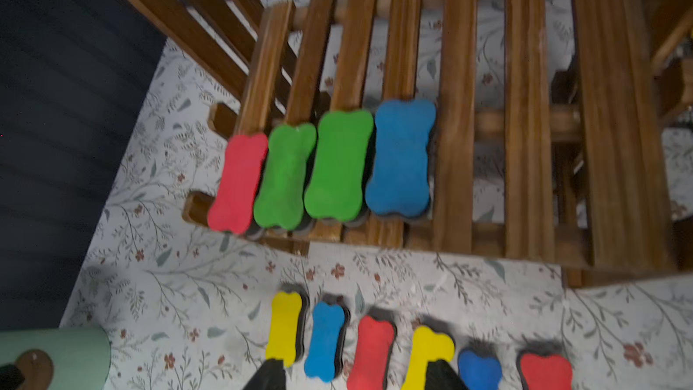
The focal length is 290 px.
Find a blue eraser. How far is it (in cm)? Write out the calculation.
Pixel: (400, 158)
Edge pixels: (396, 214), (404, 101)
Size in pixels = √((404 − 396)² + (214 − 101)²) = 113 px
Physical size ≈ 6.9 cm
Depth = focal length × physical size ÷ size in pixels = 290 × 6.9 ÷ 113 = 17.7 cm
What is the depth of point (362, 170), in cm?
18.5
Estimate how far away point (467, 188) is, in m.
0.18
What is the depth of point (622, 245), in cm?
14.9
